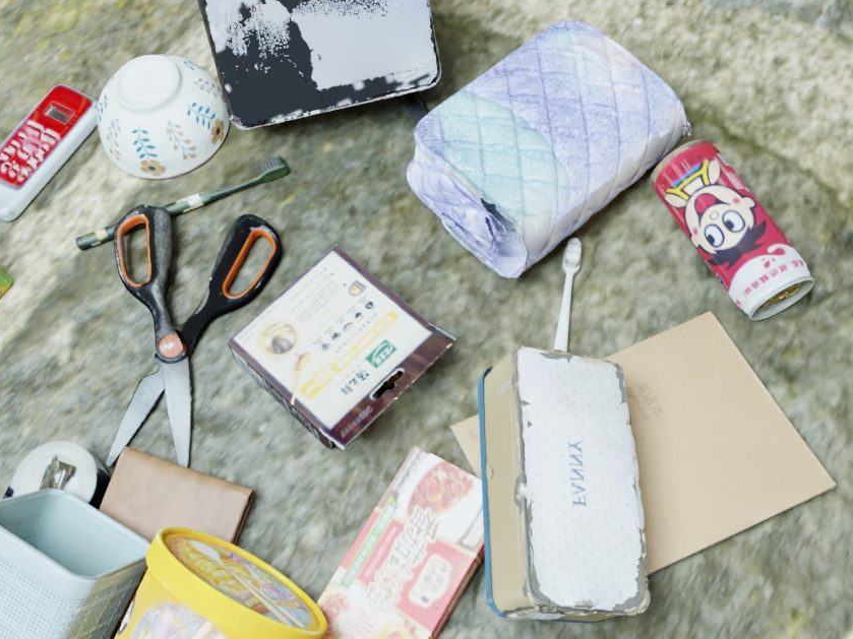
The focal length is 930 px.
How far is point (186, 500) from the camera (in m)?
0.64
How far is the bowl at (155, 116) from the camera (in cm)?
78.8
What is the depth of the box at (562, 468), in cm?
59.5
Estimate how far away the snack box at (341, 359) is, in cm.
67.8
